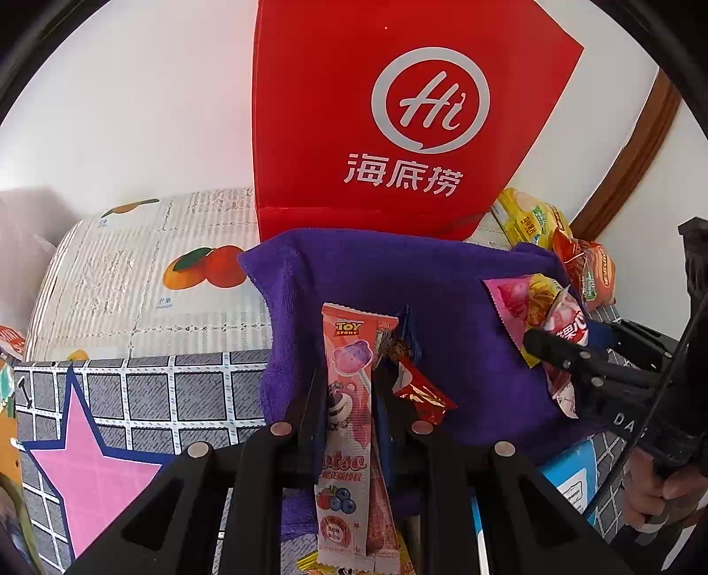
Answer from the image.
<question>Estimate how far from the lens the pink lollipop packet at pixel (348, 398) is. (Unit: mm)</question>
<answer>102</answer>
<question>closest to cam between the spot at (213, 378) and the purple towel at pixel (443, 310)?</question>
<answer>spot at (213, 378)</answer>
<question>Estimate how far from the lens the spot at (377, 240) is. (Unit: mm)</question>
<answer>220</answer>
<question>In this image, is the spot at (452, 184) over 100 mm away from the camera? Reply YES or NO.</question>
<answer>YES</answer>
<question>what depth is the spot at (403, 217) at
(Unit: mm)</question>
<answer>226</answer>
